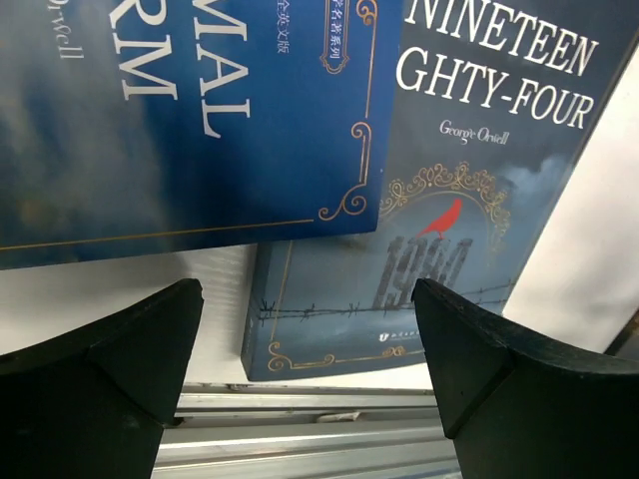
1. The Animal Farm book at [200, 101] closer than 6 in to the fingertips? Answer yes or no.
yes
